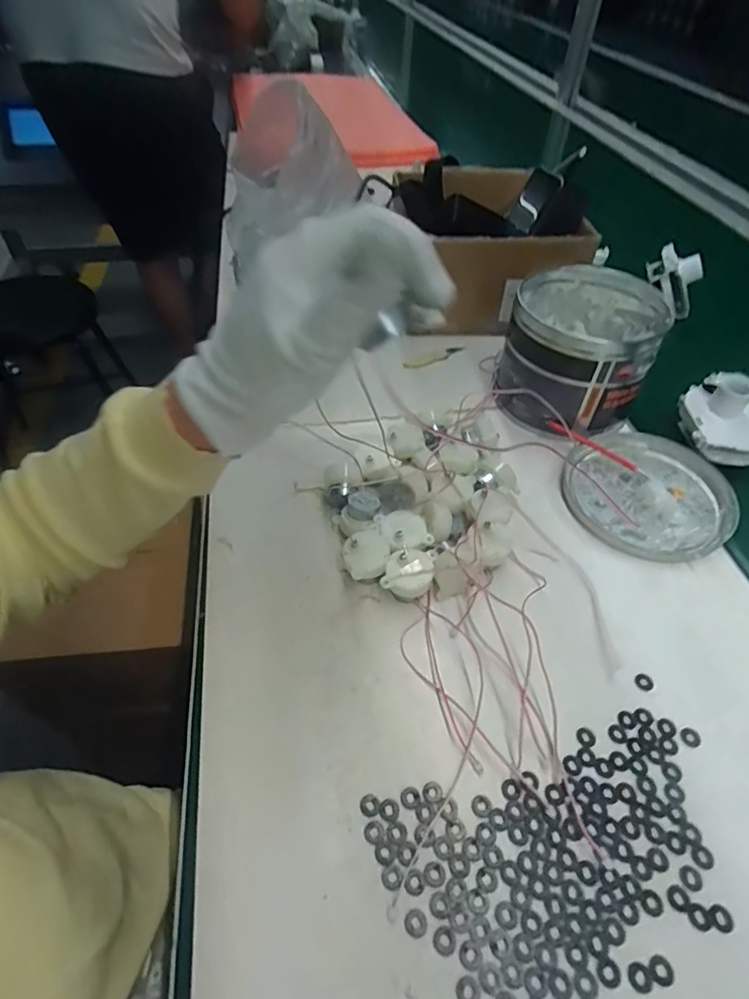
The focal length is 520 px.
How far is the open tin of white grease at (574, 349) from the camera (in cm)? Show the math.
Edges: (507, 328), (671, 328)
Real size ~ 15.0 cm
Apparent size = 671 - 507 = 164 px
Distance from the camera = focal length * real size / apparent size = 520 * 15.0 / 164 = 47.6 cm
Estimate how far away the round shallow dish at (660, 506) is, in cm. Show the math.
Edges: (564, 463), (735, 531)
Real size ~ 15.1 cm
Apparent size = sqrt((735 - 564)**2 + (531 - 463)**2) = 184 px
Distance from the camera = focal length * real size / apparent size = 520 * 15.1 / 184 = 42.7 cm
